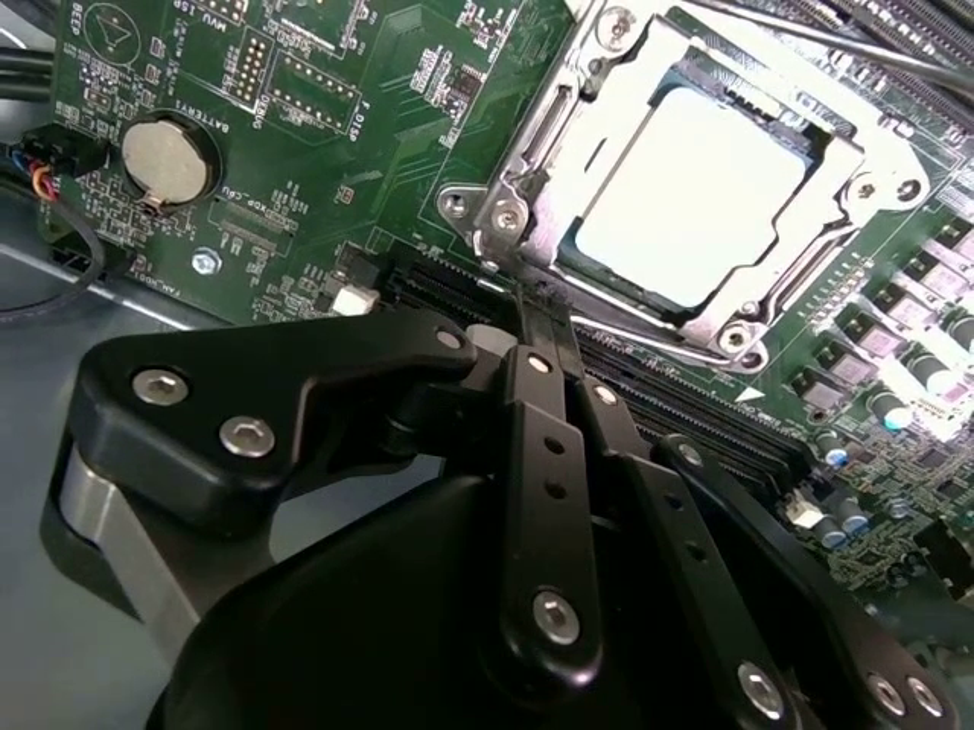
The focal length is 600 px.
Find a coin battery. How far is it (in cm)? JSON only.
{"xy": [162, 161], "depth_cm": 14.2}
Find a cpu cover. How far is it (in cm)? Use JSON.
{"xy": [537, 146], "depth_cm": 13.7}
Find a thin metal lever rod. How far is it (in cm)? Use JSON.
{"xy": [831, 41], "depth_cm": 12.6}
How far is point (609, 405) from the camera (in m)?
0.124
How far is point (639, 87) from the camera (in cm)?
12.8
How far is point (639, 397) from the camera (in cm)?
17.7
